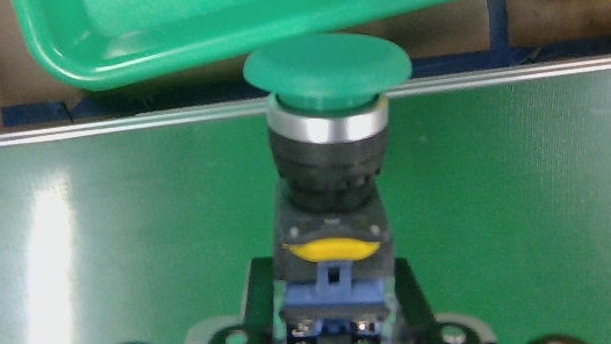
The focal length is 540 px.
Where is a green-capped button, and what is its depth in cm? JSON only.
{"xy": [325, 73], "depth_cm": 12.2}
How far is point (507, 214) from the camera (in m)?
0.219
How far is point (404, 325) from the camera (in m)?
0.116
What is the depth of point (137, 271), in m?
0.207
